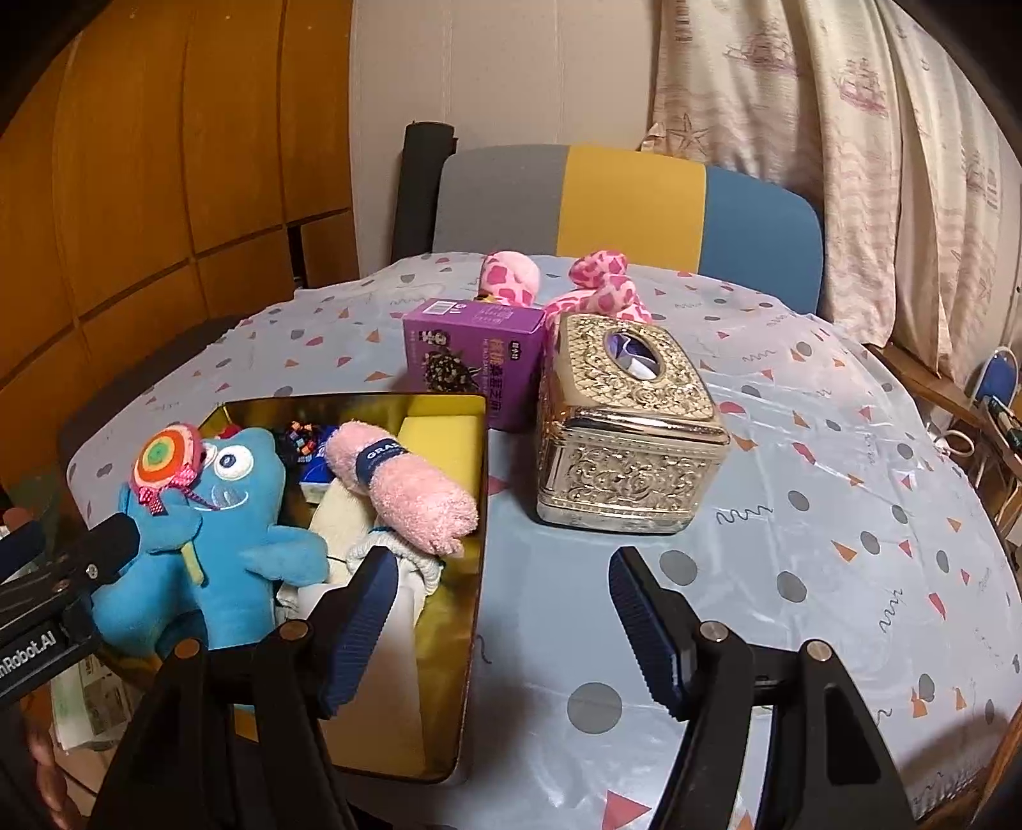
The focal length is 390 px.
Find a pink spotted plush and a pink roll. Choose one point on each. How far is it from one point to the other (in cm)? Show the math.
Pink spotted plush: at (509, 278), depth ~ 39.9 cm
Pink roll: at (413, 497), depth ~ 19.7 cm
Gap in the image plane ~ 21.5 cm
Depth gap = 39.9 - 19.7 = 20.2 cm
Straight-line distance = sqrt(gap in the image plane**2 + depth gap**2) = sqrt(21.5**2 + 20.2**2) = 29.5 cm
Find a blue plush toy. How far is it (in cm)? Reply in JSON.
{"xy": [243, 548], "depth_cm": 18.2}
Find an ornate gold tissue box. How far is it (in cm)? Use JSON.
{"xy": [633, 436], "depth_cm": 21.8}
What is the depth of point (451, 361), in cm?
33.4
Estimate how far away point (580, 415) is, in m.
0.220
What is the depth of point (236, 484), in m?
0.203
